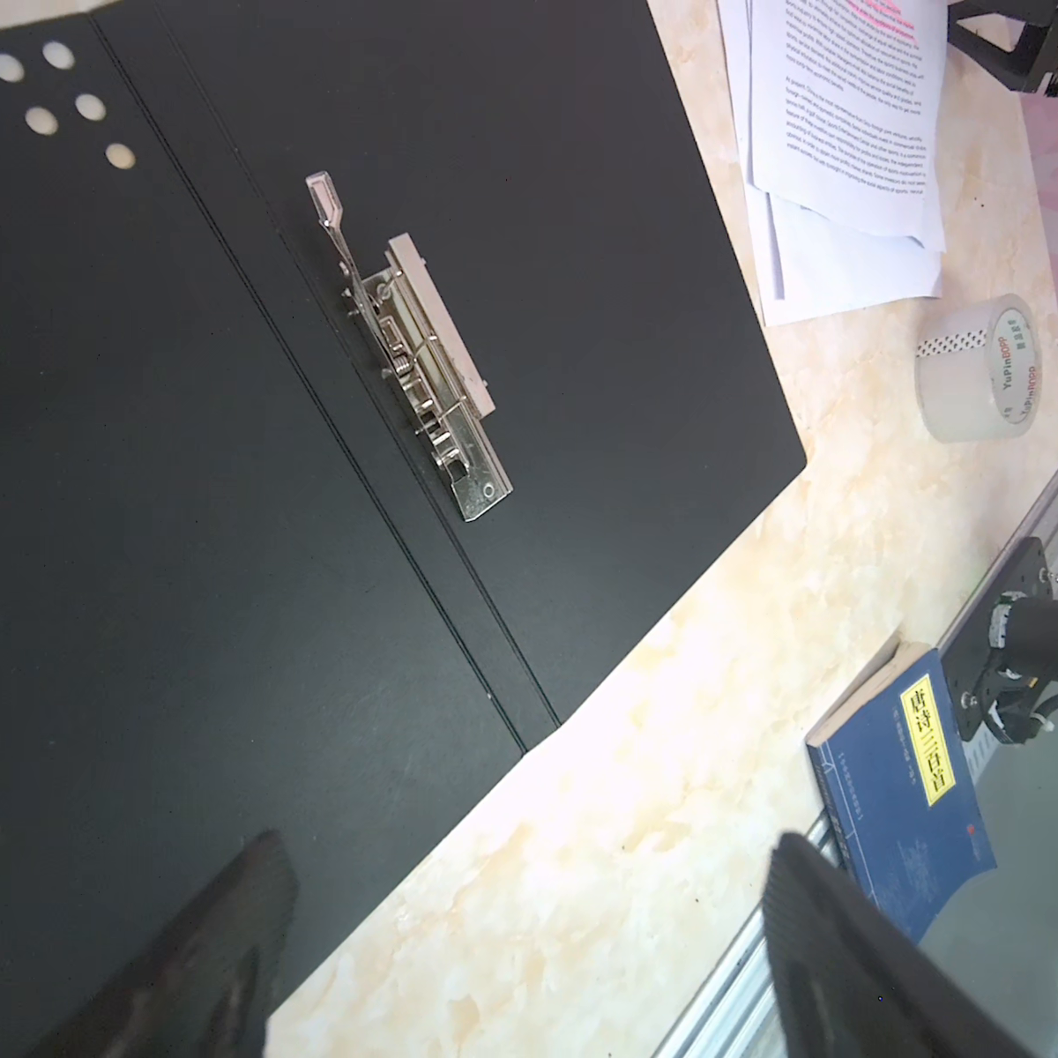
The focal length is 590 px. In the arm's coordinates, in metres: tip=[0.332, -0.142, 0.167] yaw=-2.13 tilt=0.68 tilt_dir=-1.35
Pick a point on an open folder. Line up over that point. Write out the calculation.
Open folder: pixel (69, 412)
Where the gripper would land: (317, 669)
Error right in the picture ≈ -0.077 m
Error up in the picture ≈ 0.087 m
Picture right, in the arm's axes = (cos(yaw), sin(yaw)) = (cos(-2.13), sin(-2.13)) = (-0.531, -0.848)
Picture up, in the arm's axes = (-sin(yaw), cos(yaw)) = (0.848, -0.531)
Move = error right × picture right + error up × picture up = -0.077 × (-0.531, -0.848) + 0.087 × (0.848, -0.531) = (0.115, 0.019) m
Goal = tip + move = (0.332, -0.142) + (0.115, 0.019) = (0.447, -0.123) m
Length of the move = √(0.115² + 0.019²) = 0.117 m
Lined up already (within 0.02 m)? 0.117 ≥ 0.02, so no
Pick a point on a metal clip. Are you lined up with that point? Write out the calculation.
Metal clip: pixel (426, 368)
Where the gripper would land: (317, 669)
Error right in the picture ≈ 0.038 m
Error up in the picture ≈ 0.110 m
Picture right, in the arm's axes = (cos(yaw), sin(yaw)) = (cos(-2.13), sin(-2.13)) = (-0.531, -0.848)
Picture up, in the arm's axes = (-sin(yaw), cos(yaw)) = (0.848, -0.531)
Move = error right × picture right + error up × picture up = 0.038 × (-0.531, -0.848) + 0.110 × (0.848, -0.531) = (0.073, -0.091) m
Goal = tip + move = (0.332, -0.142) + (0.073, -0.091) = (0.405, -0.233) m
Length of the move = √(0.073² + (-0.091)²) = 0.117 m
Lined up (within 0.02 m)? 0.117 ≥ 0.02, so no
